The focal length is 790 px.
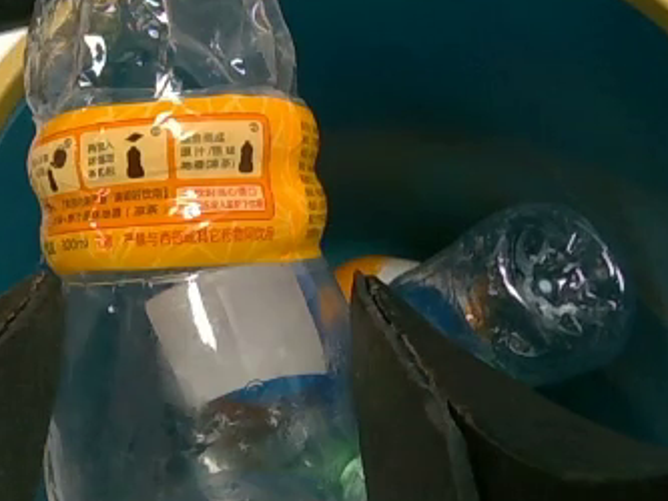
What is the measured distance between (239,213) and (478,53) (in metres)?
0.185

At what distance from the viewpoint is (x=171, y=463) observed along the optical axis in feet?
0.424

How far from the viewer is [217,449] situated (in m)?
0.130

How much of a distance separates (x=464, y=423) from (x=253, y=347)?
57mm

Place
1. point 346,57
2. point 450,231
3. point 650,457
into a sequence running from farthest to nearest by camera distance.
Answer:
point 450,231
point 346,57
point 650,457

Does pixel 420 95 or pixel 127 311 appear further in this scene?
pixel 420 95

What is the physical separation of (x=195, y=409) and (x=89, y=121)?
0.052 meters

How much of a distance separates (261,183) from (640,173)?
199 mm

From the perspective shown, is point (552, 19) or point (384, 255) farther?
point (384, 255)

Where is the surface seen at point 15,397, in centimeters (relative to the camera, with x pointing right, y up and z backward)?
(-4.7, -2.2, -11.1)

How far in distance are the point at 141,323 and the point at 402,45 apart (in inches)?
7.64

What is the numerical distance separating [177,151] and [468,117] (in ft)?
0.682

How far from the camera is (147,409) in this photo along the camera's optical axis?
5.11 inches

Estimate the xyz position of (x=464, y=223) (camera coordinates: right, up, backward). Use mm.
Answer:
(58, 13, -367)

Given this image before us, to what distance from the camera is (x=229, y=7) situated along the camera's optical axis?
0.142m

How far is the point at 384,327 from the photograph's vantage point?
0.116 m

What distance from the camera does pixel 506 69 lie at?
293mm

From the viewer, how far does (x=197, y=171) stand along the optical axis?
0.426ft

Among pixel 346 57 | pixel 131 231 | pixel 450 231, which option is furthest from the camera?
pixel 450 231

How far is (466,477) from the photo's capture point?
74 mm

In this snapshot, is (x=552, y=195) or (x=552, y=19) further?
(x=552, y=195)

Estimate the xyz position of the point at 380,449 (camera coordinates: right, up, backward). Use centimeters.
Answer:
(0.6, -2.9, -11.8)

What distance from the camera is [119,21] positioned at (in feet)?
0.453
